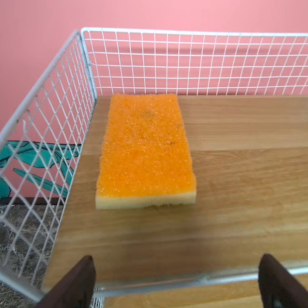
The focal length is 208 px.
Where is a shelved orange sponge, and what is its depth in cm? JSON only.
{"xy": [145, 147], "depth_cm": 16.0}
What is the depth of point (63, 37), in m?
0.37
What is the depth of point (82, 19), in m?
0.35
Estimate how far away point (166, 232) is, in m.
0.14
